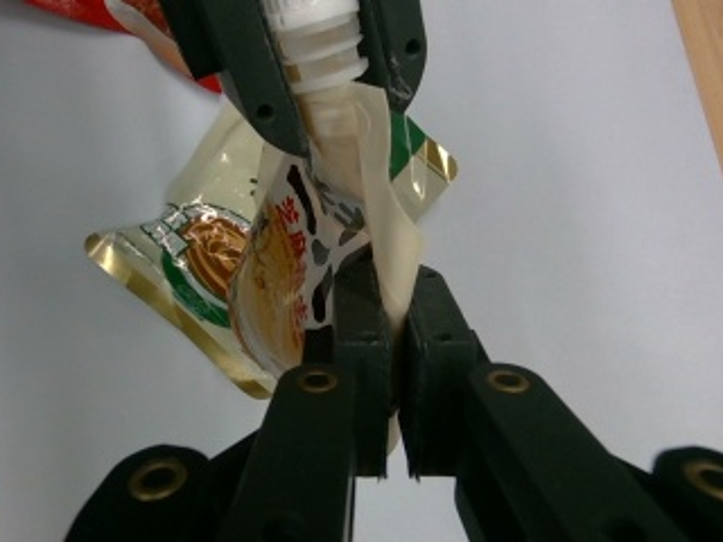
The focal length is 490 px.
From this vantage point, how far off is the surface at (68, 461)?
23.0 centimeters
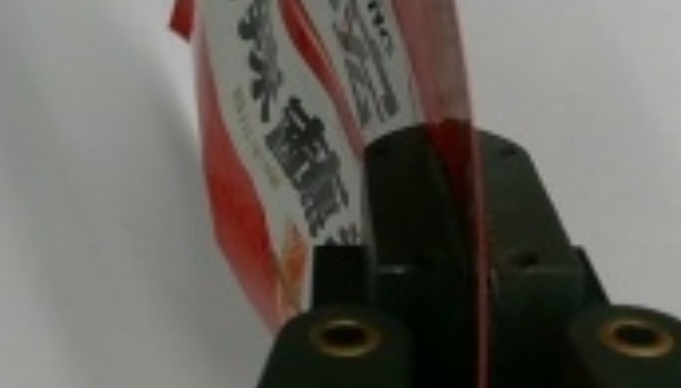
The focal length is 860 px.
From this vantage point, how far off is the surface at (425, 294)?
8.1 centimeters
